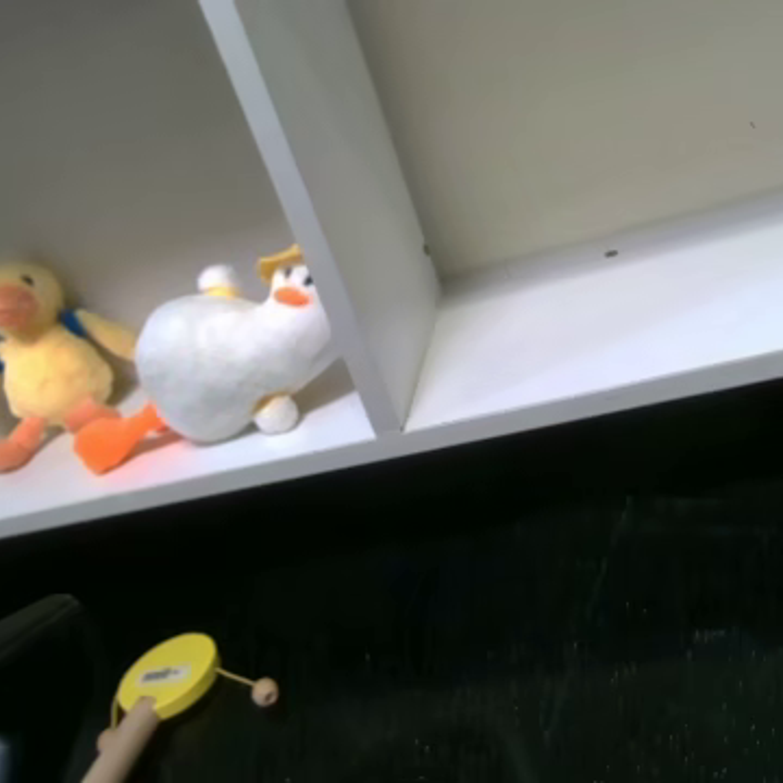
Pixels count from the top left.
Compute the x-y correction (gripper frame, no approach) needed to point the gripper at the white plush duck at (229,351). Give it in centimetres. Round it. Move 10 centimetres to the left and 7 centimetres down.
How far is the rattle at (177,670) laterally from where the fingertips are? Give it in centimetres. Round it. Roughly 13 centimetres to the left.
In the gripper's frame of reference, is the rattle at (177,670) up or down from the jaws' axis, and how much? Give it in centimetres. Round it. The TCP, moving up or down in the gripper frame to center on the rattle at (177,670), needs to go 21 centimetres down.
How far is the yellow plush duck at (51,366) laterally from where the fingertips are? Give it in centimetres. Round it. Roughly 25 centimetres to the left.
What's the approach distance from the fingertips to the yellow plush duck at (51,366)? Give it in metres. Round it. Around 0.32 metres forward.
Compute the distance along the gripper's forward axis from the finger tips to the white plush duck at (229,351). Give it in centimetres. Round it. Roughly 24 centimetres.
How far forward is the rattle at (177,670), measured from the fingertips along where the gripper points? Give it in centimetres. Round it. The rattle at (177,670) is 17 centimetres ahead.
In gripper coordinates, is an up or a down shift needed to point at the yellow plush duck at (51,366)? The gripper should go down.
